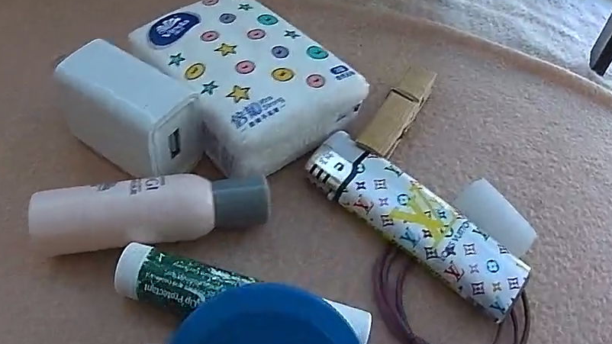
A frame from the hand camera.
### Does a leftward nudge carry the green lip balm tube toward the centre or away from the centre of the image?
away from the centre

### After a horizontal flip of the image, would the patterned lighter sit on the right side of the grey cap at (242,204)?
no

### If the green lip balm tube and the patterned lighter were swept rightward together in the camera's view, which of the green lip balm tube or the patterned lighter would be at the back, liable to be bumped from behind?
the green lip balm tube

### If you slide a sheet of paper up over the printed photo from its bottom edge, which of the wooden clothespin or the patterned lighter gets hidden first?
the patterned lighter

### If someone wrote a plus sign in front of their answer for the length of the white charger minus the length of the grey cap at (242,204), did they err?
no

### From the camera's view, which side of the grey cap at (242,204) should you push, right or left, to slide it away from the white charger?
left

